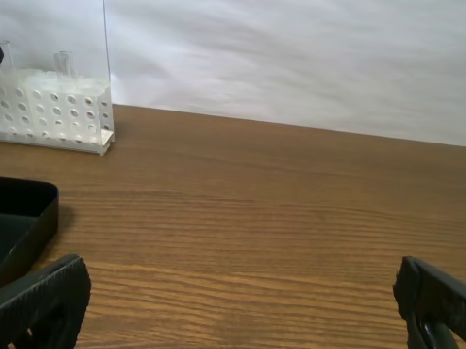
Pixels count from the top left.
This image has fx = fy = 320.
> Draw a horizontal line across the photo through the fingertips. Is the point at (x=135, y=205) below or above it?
above
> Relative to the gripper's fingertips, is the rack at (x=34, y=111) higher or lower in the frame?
higher
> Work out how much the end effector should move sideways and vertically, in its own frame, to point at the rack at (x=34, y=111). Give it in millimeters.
left 281 mm / down 48 mm
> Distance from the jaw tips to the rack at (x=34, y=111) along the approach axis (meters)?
0.332 m
